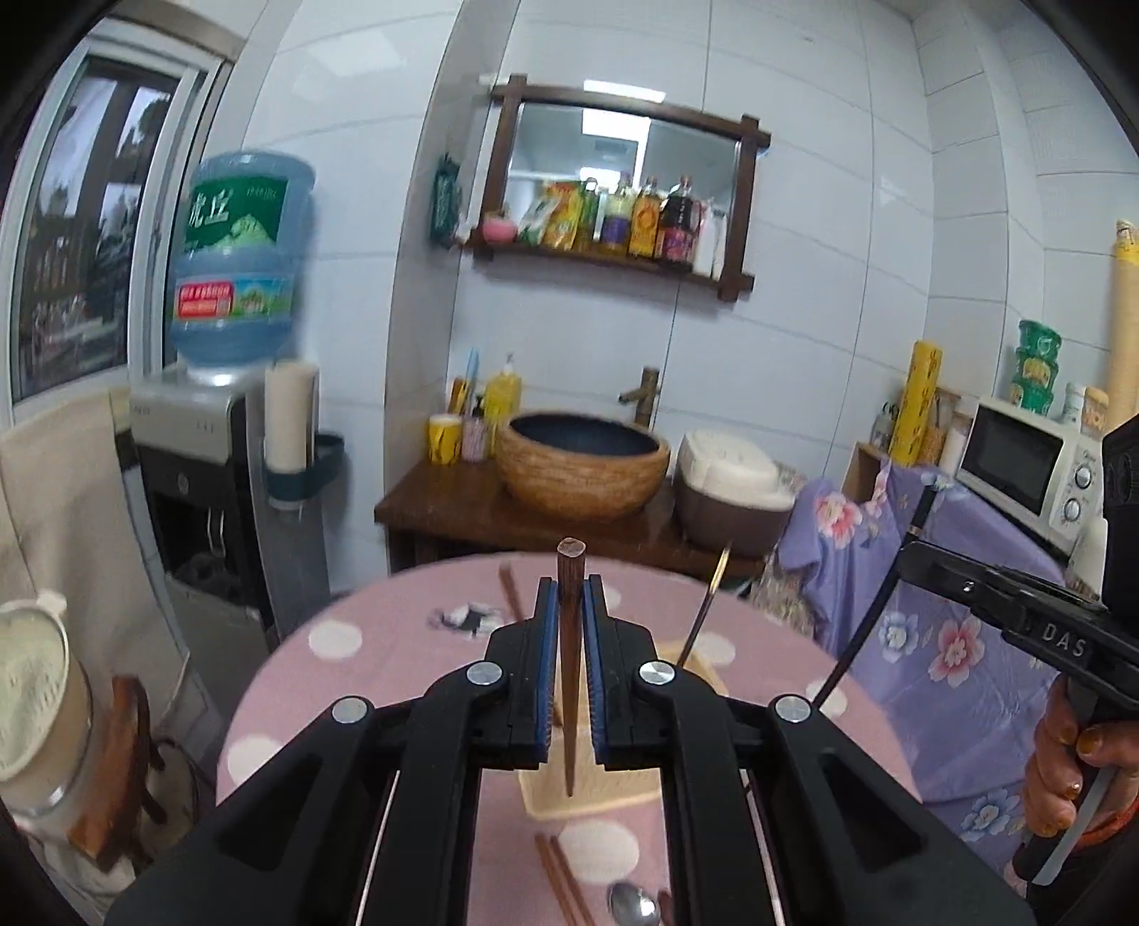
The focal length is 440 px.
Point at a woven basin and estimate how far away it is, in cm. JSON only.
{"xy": [582, 464], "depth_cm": 78.3}
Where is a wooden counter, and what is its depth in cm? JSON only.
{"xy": [499, 521], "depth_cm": 81.8}
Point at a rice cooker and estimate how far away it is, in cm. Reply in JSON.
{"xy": [734, 492], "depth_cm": 73.6}
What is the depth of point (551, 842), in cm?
27.3
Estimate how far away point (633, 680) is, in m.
0.07
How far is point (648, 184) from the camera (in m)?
0.93
